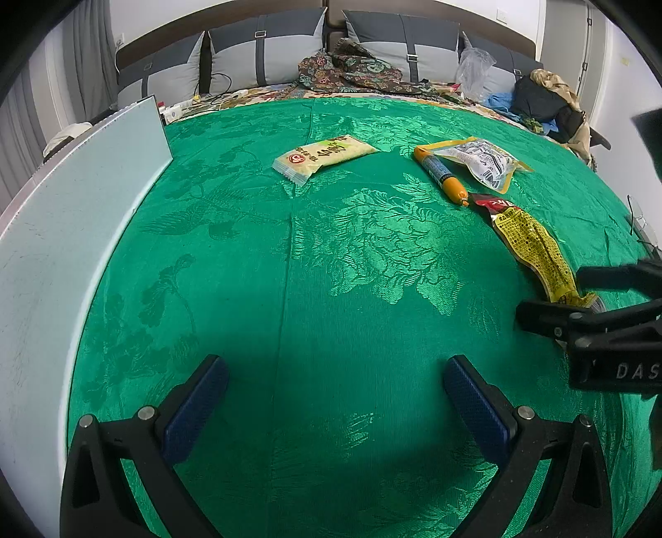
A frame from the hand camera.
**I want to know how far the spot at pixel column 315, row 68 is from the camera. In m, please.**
Around 0.750 meters

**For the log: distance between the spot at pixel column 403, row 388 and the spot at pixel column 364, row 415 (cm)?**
Around 2.2 centimeters

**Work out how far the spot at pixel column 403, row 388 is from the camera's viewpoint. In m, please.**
Around 0.107 meters

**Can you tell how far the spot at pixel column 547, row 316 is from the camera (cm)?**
Around 9.5 centimeters

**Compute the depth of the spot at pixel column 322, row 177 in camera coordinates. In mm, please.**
Around 207 millimeters

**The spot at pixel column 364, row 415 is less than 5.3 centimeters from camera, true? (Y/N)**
N

